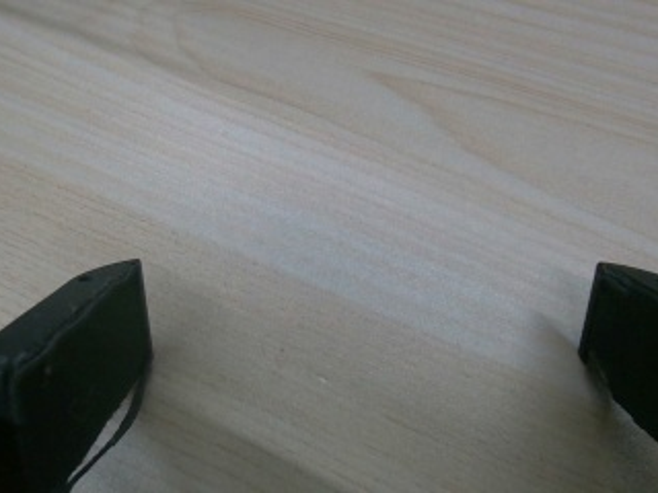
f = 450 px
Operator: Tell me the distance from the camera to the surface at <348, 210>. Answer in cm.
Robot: 11.5 cm
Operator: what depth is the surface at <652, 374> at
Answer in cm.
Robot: 7.0 cm
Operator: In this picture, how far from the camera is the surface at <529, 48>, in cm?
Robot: 14.2 cm
